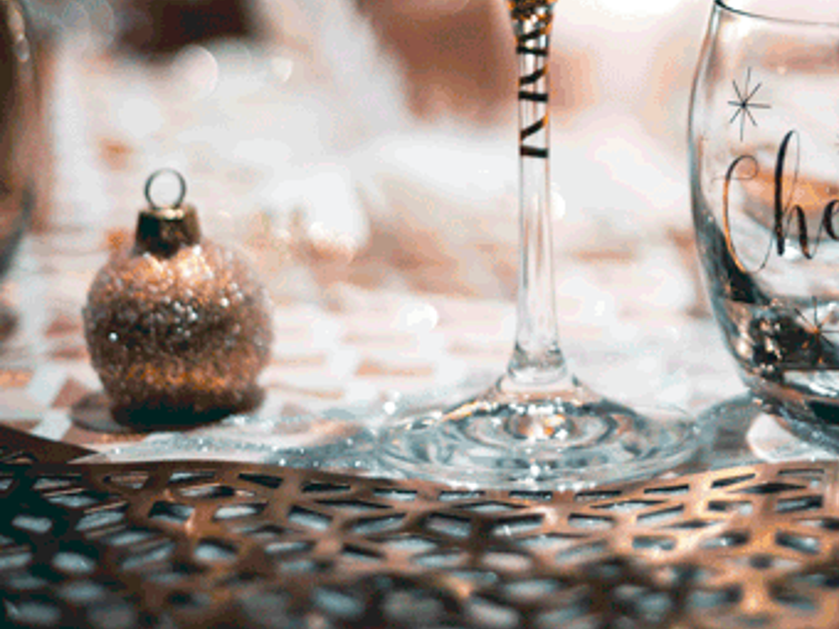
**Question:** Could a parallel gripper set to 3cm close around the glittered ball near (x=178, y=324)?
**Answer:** no

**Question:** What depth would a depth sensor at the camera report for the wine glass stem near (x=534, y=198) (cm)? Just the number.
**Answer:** 70.3

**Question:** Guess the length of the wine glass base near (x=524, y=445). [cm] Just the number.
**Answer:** 7.6

